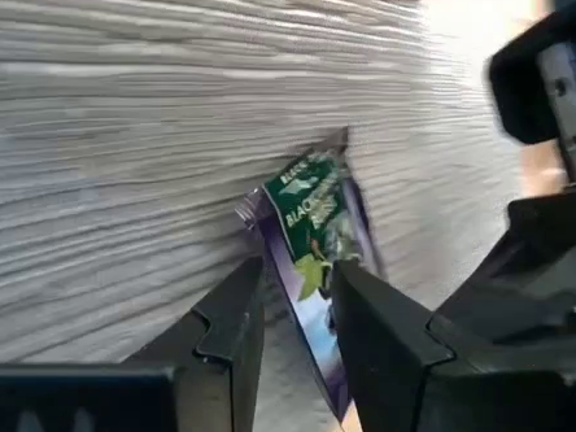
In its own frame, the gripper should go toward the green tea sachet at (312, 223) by 0.003 m to the right and 0.007 m up.
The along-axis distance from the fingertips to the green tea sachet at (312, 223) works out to 0.022 m.
